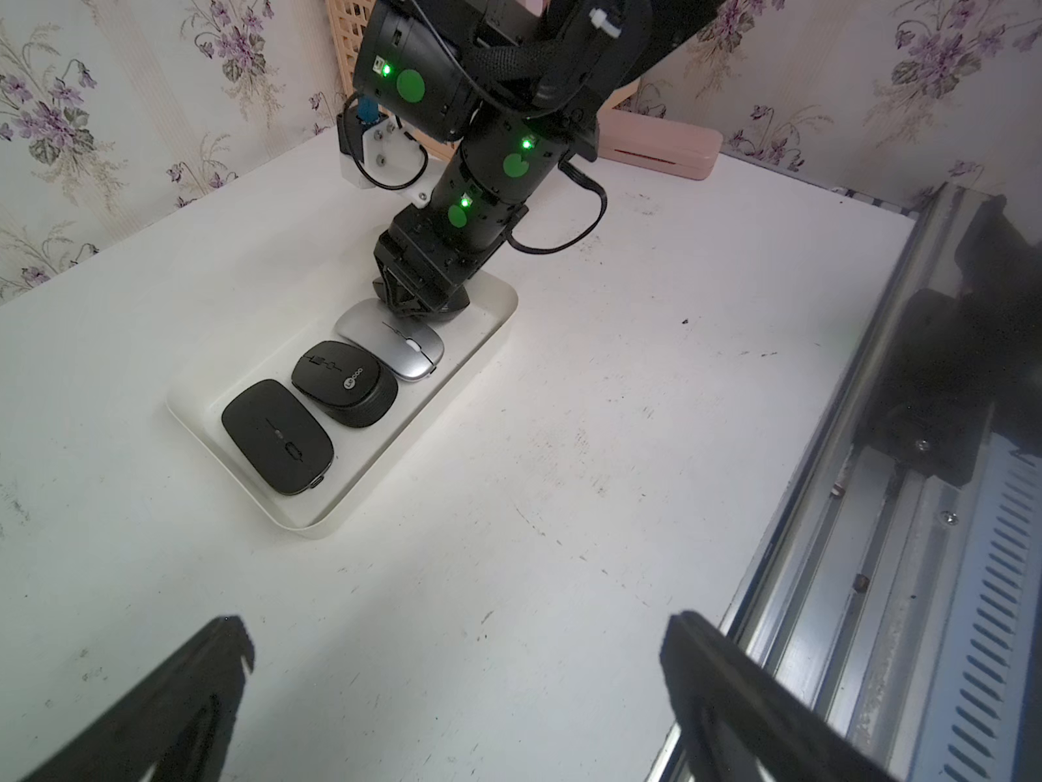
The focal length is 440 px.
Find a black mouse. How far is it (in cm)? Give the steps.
Position in the image: (340, 376)
Opposite edges: (323, 409), (370, 353)
Size in the image = sqrt((370 - 323)**2 + (409 - 353)**2) = 73 px
Real size ~ 6.0 cm
Distance = focal length * real size / size in the image = 440 * 6.0 / 73 = 36.2 cm
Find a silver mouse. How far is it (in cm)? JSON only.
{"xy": [401, 340], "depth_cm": 41.5}
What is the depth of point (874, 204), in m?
0.55
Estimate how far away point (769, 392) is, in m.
0.38
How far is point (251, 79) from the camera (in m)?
0.59
